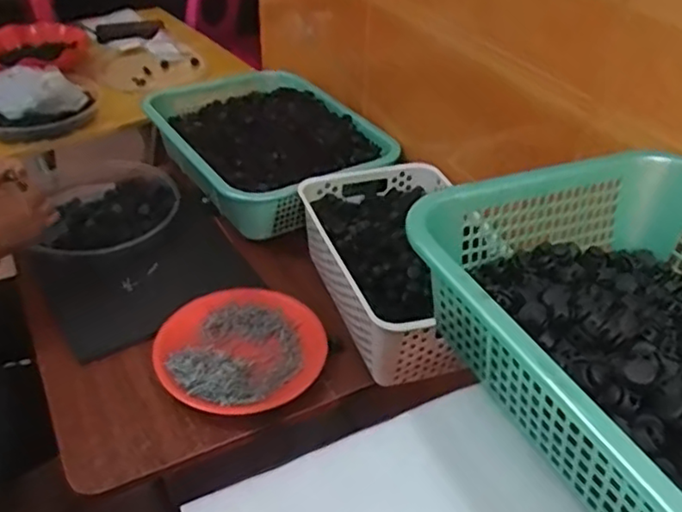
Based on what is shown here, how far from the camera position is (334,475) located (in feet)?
1.354

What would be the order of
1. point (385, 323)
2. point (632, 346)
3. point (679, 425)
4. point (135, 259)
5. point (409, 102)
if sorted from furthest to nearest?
point (409, 102) > point (135, 259) > point (385, 323) > point (632, 346) > point (679, 425)

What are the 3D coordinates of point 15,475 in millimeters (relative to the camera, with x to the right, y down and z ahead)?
(-454, 305, 915)

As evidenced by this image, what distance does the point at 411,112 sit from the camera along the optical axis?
3.615 feet

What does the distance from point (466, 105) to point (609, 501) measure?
0.876m

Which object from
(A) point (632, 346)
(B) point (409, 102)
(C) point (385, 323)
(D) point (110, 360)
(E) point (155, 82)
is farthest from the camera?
(E) point (155, 82)

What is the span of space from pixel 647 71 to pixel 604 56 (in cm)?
4.8

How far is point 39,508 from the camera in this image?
0.984 metres

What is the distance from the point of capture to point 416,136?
3.705 ft

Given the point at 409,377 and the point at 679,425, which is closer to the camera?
the point at 679,425

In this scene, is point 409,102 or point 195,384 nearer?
point 195,384

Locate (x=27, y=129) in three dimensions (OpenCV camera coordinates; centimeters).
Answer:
(-49.6, -19.9, 103.9)

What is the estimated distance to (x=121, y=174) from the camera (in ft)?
3.339

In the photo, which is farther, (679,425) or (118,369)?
(118,369)

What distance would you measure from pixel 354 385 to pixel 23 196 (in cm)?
44.9

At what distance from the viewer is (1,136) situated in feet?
3.451

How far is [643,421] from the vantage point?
36.4 cm

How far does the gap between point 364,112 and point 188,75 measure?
0.655 metres

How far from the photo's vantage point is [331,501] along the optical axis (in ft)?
1.331

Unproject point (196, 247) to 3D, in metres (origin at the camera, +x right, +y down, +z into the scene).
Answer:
(-0.202, -0.011, 0.920)

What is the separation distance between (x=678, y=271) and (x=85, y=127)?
0.973 metres

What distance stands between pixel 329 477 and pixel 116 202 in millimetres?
623

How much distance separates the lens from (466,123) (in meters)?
1.160
